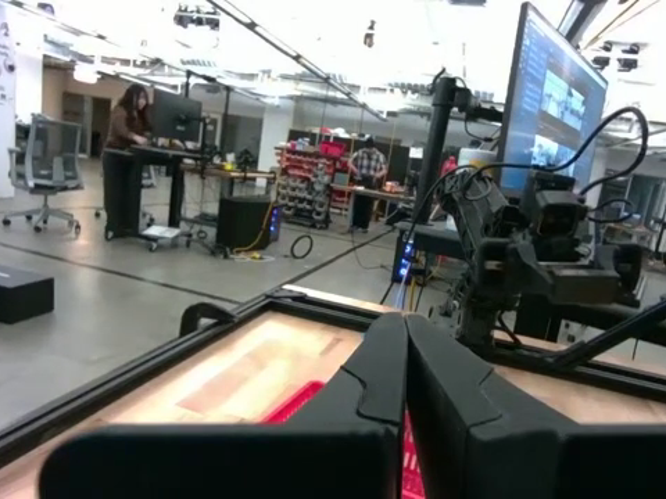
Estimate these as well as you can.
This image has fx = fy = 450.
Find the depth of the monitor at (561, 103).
44.2 inches
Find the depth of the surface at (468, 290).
27.5 inches
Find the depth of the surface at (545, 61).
39.9 inches
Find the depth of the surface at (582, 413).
22.5 inches
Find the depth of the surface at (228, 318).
26.8 inches
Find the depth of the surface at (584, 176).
51.8 inches
